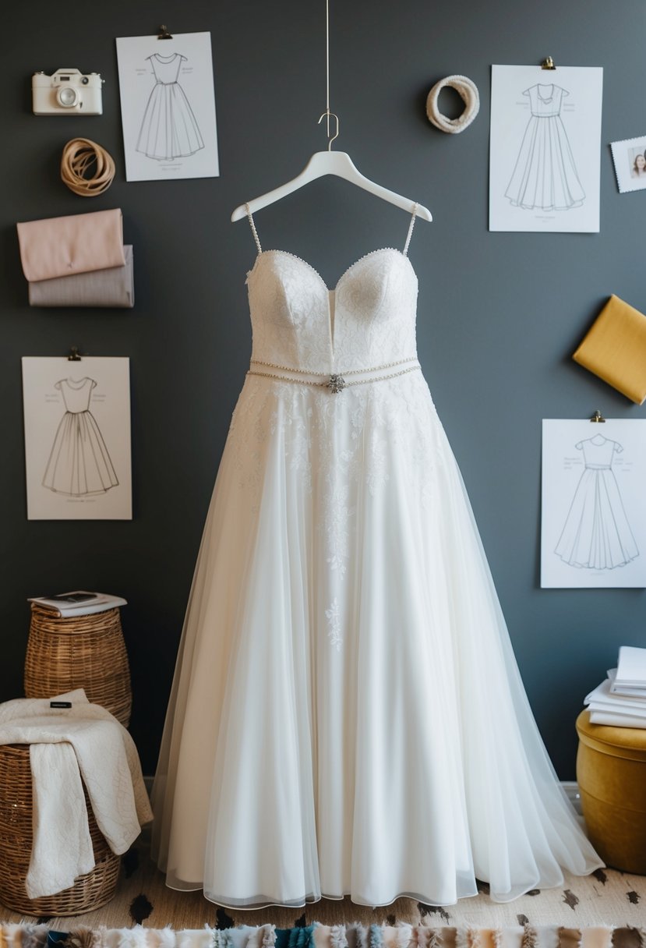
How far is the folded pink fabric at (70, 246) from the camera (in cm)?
254.9
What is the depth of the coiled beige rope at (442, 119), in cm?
256.1
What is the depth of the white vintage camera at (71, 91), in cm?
257.6
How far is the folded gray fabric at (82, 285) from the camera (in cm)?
257.0
